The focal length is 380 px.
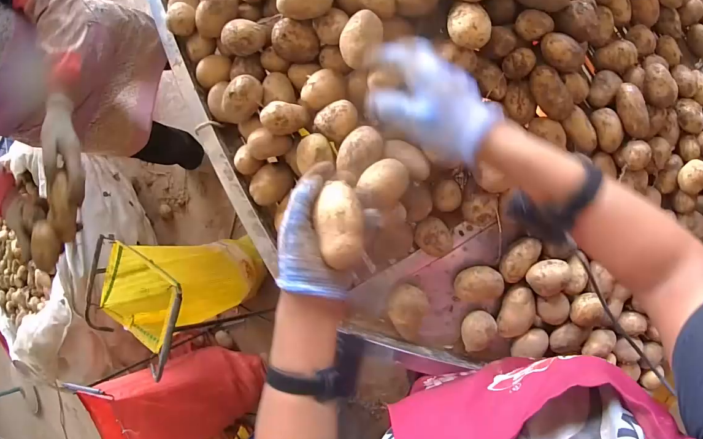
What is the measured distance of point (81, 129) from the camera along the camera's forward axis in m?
0.734

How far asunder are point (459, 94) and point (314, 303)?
22.4cm

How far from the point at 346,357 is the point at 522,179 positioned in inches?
9.92

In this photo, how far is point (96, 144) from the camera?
31.96 inches

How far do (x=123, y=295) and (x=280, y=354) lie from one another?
0.671m

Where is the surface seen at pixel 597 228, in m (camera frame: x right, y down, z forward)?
(0.198, 0.013, 0.259)

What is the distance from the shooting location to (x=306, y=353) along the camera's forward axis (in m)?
0.337

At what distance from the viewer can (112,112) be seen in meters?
0.833

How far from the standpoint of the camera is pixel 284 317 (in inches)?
13.58

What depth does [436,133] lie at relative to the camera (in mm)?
283

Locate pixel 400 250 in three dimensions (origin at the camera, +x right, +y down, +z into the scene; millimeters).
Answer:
(66, 43, 509)

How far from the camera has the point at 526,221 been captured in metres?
0.307

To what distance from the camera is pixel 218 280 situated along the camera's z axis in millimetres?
991

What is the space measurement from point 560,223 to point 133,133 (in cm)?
107.5

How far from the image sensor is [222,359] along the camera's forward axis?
1.343 meters

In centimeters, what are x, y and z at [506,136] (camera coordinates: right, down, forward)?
(11.9, -6.3, 26.9)
